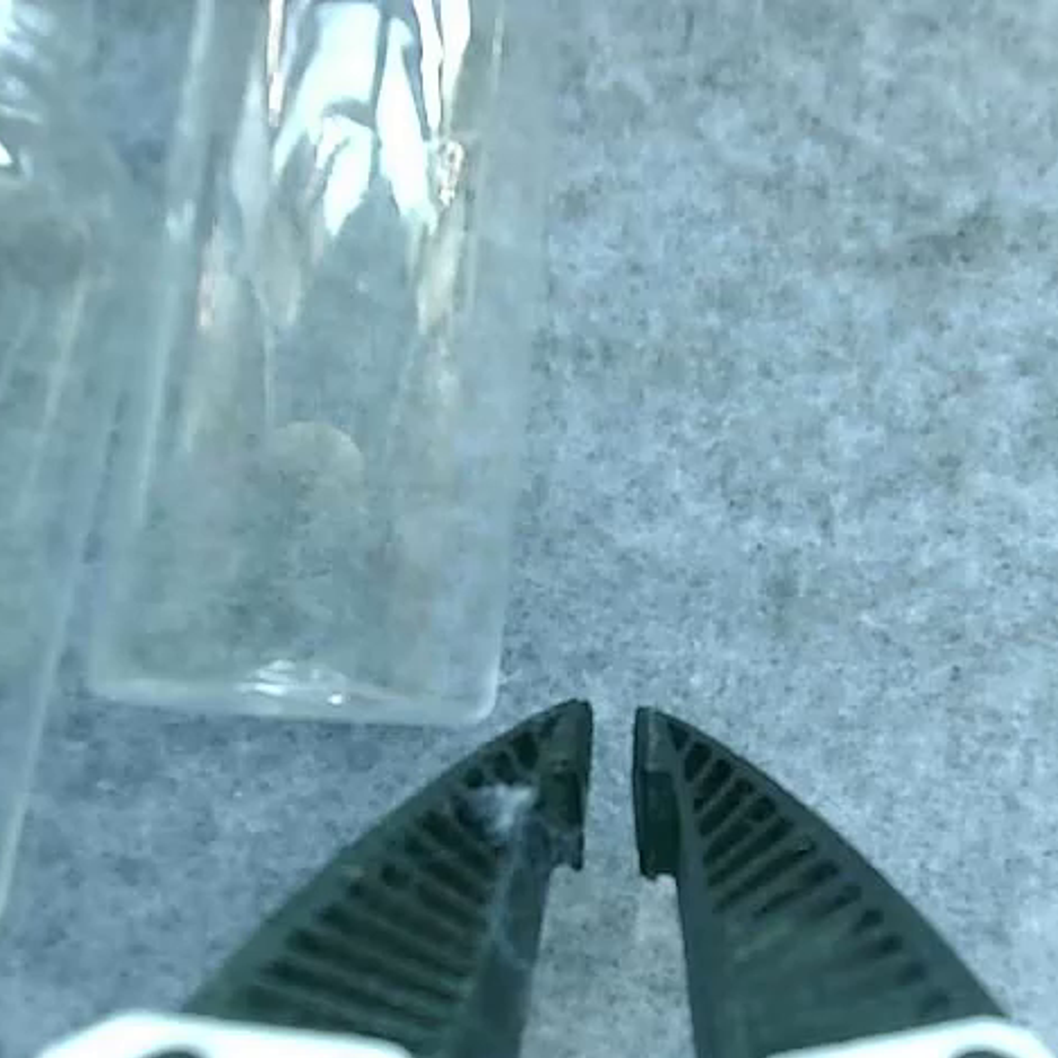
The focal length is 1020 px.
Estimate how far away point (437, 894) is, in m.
0.091
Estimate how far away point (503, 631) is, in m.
0.133
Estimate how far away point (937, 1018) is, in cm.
8.0
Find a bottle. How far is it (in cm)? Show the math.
Position in the image: (308, 548)
Edges: (157, 331), (525, 373)
Size in the image = sqrt((525 - 157)^2 + (373 - 331)^2) = 370 px
Physical size ≈ 4.8 cm
Distance from the camera = focal length * physical size / size in the image = 1020 * 4.8 / 370 = 13.2 cm
